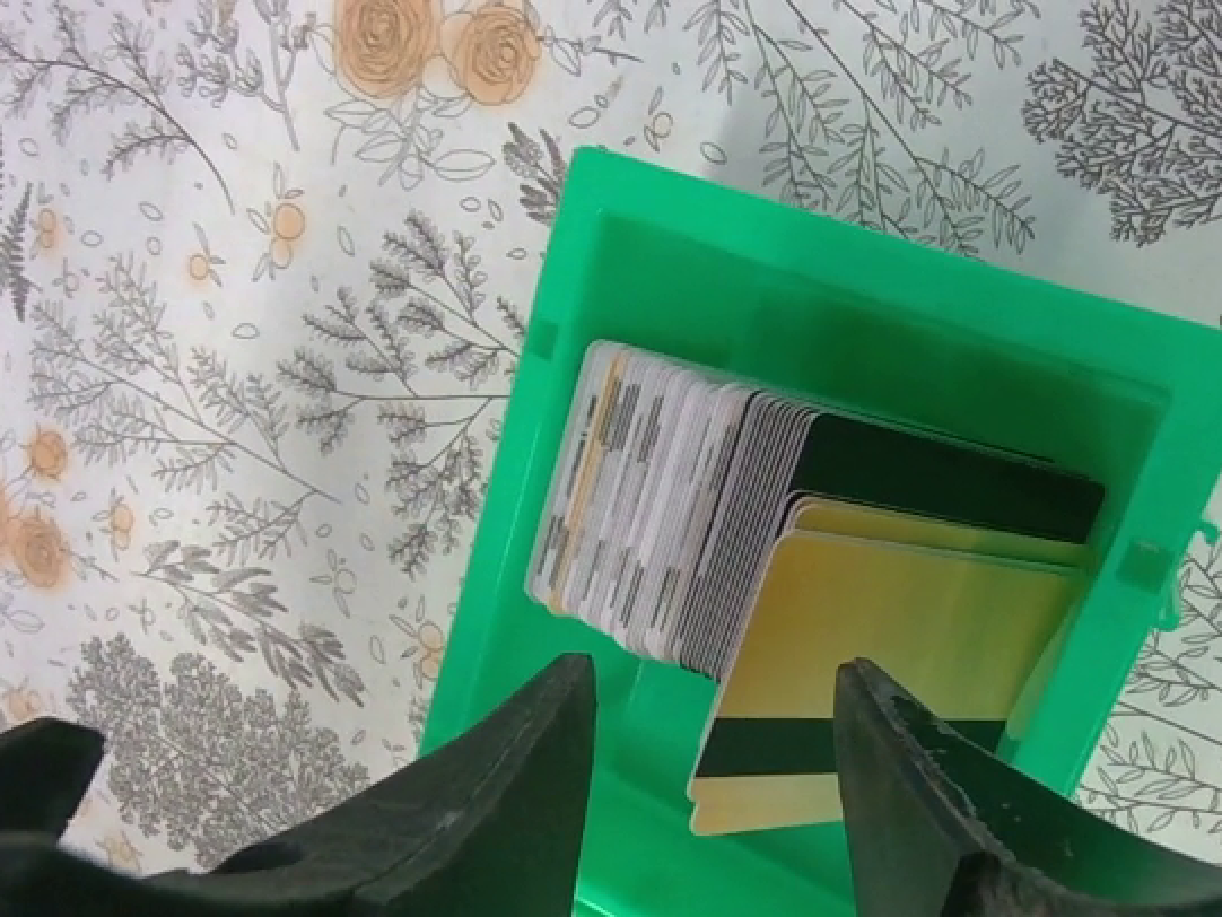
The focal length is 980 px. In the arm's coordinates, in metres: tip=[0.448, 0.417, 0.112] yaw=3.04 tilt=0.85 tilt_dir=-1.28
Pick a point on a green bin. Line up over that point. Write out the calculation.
Green bin: pixel (739, 904)
Spot straight below the gripper: (764, 647)
Gap right in the picture: about -0.032 m
Gap up in the picture: about -0.082 m
Picture right, in the arm's axes = (cos(yaw), sin(yaw)) = (cos(3.04), sin(3.04)) = (-0.995, 0.101)
Picture up, in the arm's axes = (-sin(yaw), cos(yaw)) = (-0.101, -0.995)
Move = gap right * picture right + gap up * picture up = -0.032 * (-0.995, 0.101) + (-0.082) * (-0.101, -0.995) = (0.040, 0.078) m
Target = tip + move = (0.448, 0.417) + (0.040, 0.078) = (0.488, 0.495) m
Distance to move = sqrt(0.040^2 + 0.078^2) = 0.088 m
Already lined up (within 0.02 m)? 0.088 >= 0.02, so no
